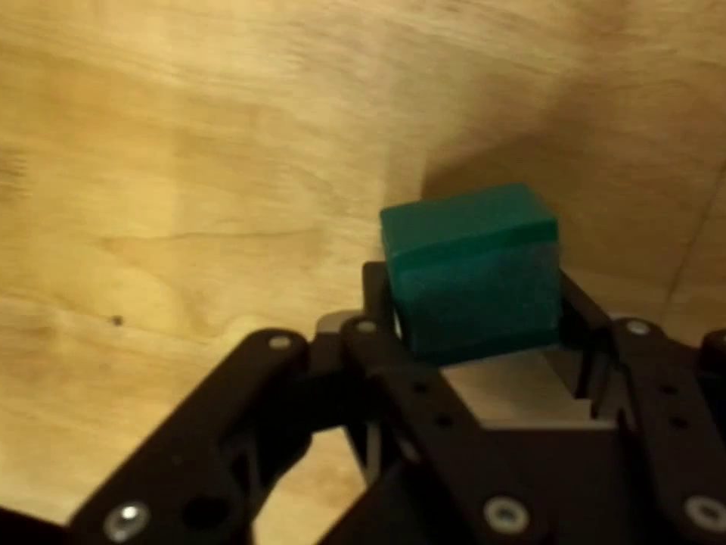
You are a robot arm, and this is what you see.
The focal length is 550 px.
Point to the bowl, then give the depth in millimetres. This photo doesn't show any bowl.
What's the distance to the spot at (492,458) from the camera position? A rough figure will do. Maybe 76 mm.
From where this photo was taken, how far away is the spot at (349,483)? A rough figure will do. 259 mm or so.
